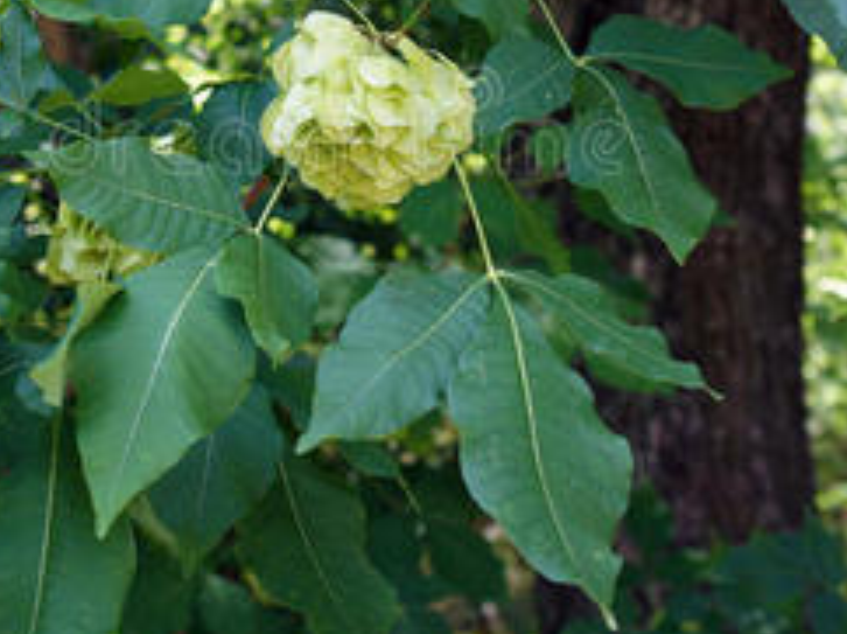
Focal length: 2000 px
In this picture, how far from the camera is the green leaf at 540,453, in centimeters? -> 55.2 centimeters
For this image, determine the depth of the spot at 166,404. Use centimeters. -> 54.4 centimeters
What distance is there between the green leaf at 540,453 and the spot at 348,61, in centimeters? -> 13.0 centimeters
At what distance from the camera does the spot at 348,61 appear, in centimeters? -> 59.7 centimeters
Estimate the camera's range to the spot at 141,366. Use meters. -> 0.551 meters
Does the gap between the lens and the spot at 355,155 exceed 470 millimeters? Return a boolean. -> true
